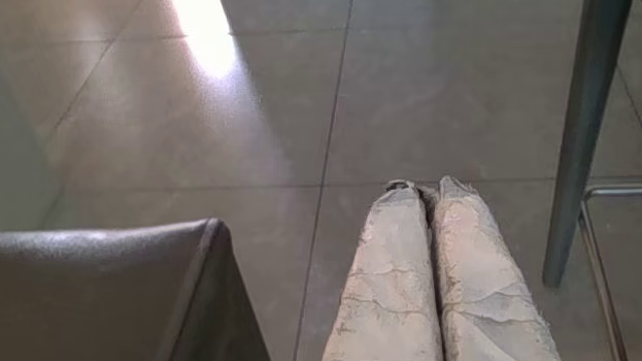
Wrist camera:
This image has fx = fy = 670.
Compute the depth of the point at 205,165 in camera coordinates. (in m)
1.4 meters.
i need the depth for the point at 31,281
(in m)
0.3 meters.
Depth estimate for the point at 292,142, please. (in m)
1.4 meters.
please estimate depth for the point at 541,13
(in m)
1.7 meters.
Need depth of the point at 206,145 from the camera. (in m)
1.4 meters.
In this picture, how far from the camera is the point at 351,135 (m)?
1.4 meters.
